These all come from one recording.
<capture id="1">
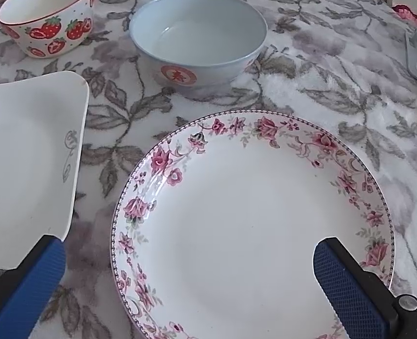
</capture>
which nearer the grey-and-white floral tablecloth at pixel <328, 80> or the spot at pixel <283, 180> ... spot at pixel <283, 180>
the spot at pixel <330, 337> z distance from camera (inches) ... 5.9
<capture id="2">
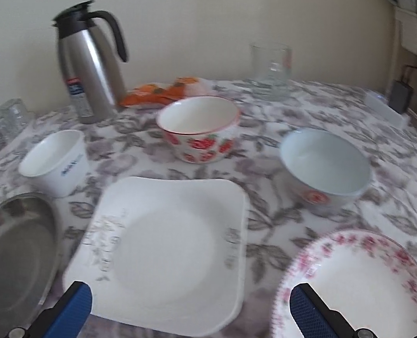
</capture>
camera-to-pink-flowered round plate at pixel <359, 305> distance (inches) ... 6.4
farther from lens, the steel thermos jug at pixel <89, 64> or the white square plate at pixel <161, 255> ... steel thermos jug
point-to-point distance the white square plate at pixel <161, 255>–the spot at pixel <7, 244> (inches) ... 10.0
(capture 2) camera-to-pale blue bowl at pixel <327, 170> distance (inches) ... 10.6
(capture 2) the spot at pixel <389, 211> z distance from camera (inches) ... 9.5
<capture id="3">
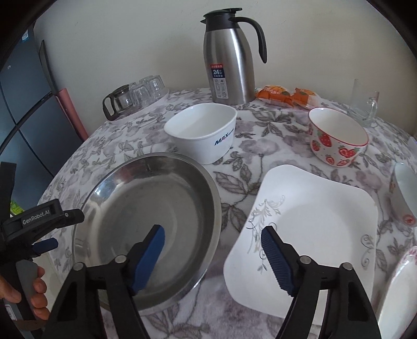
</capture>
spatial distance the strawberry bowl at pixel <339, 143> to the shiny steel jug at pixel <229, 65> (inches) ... 11.6
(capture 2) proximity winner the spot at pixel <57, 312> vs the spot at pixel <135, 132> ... spot at pixel <57, 312>
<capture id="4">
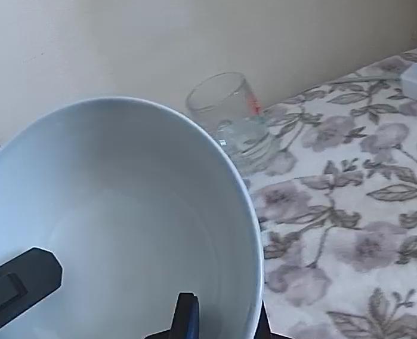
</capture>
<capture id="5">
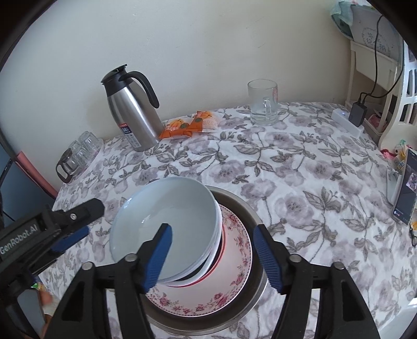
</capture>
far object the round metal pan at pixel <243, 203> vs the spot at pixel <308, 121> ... spot at pixel <308, 121>
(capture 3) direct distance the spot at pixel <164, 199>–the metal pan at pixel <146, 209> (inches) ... 1.2
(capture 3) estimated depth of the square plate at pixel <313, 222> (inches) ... 6.2
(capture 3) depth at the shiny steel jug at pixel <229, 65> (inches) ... 11.9
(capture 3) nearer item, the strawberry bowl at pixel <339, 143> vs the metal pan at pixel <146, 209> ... strawberry bowl
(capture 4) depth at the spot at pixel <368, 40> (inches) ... 21.4
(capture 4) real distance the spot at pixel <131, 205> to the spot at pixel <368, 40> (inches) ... 21.7
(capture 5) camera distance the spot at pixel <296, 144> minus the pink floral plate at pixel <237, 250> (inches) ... 5.2
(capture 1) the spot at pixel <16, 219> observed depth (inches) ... 7.3
